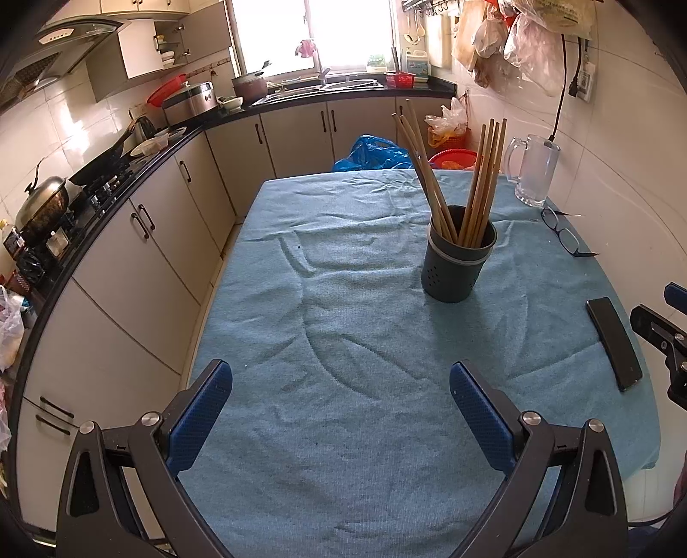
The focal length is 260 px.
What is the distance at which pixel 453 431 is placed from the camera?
22.1 cm

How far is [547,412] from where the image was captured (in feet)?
0.68

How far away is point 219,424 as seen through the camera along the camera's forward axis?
24.2cm

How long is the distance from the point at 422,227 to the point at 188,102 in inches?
57.47

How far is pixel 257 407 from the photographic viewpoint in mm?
256

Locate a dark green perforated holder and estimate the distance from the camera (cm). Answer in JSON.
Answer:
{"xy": [458, 258], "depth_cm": 26.3}

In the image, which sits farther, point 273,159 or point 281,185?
point 273,159

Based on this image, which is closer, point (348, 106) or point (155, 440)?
point (155, 440)

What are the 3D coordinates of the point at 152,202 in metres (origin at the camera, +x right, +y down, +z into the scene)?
(-0.774, -0.342, 0.837)

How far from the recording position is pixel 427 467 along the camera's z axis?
201mm

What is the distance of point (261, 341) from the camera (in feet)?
1.02

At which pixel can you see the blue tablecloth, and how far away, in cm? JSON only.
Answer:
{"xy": [343, 301], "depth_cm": 34.2}

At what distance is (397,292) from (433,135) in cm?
109.0

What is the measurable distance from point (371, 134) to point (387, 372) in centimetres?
137.0

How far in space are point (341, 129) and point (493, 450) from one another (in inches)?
58.88

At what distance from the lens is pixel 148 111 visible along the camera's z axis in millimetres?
1106

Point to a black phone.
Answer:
[614,344]

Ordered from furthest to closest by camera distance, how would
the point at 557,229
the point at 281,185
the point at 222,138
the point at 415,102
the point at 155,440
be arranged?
the point at 222,138 → the point at 415,102 → the point at 281,185 → the point at 557,229 → the point at 155,440

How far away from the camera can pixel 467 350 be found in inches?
10.99

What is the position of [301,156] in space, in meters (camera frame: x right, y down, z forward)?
(-0.232, -0.743, 1.377)
